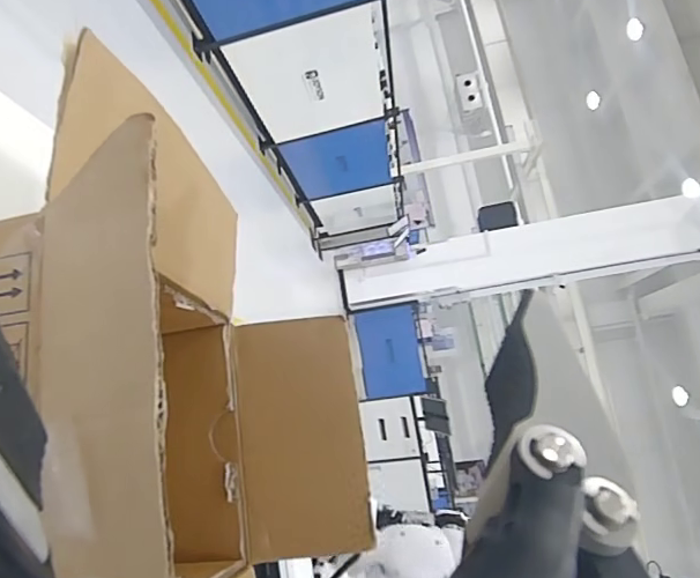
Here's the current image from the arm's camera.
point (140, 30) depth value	2443 mm
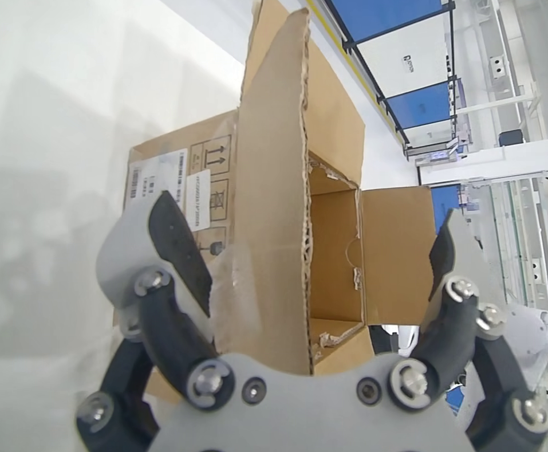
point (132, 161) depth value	317 mm
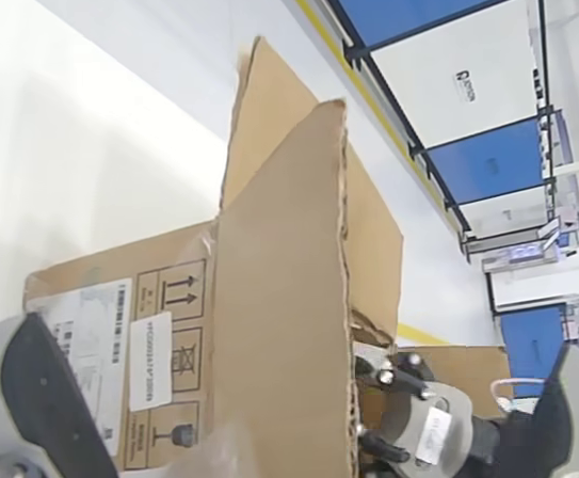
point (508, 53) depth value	3267 mm
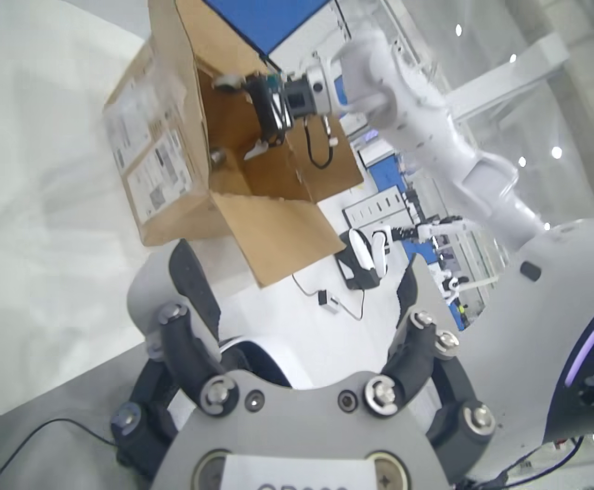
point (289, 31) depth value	2473 mm
